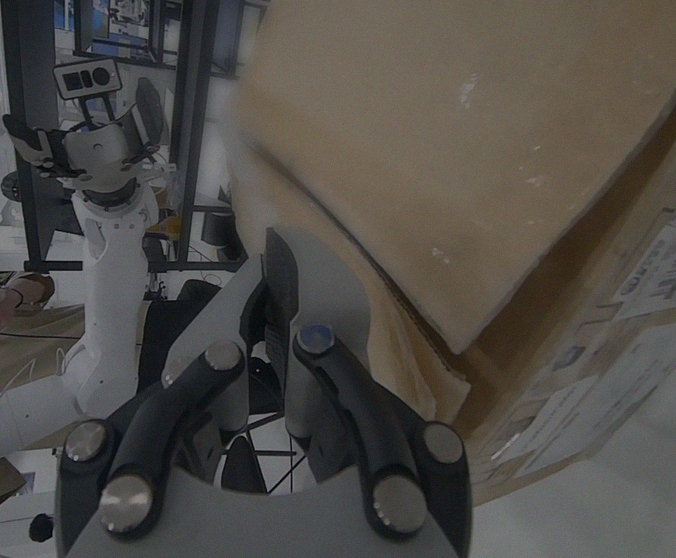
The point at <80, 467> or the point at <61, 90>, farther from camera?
That would be the point at <61, 90>.
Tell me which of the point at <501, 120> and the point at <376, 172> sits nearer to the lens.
The point at <501, 120>, by the look of it.
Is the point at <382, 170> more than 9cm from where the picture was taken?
yes
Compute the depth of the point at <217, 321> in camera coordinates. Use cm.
Roughly 9.3cm from the viewpoint.
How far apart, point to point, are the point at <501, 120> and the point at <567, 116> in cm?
I'd say 1.9cm.
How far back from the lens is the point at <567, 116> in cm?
The camera is 9.3cm from the point at <567, 116>.
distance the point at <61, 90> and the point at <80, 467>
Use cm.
Around 41.1cm.
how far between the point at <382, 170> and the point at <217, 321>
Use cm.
Somewhere around 8.7cm.
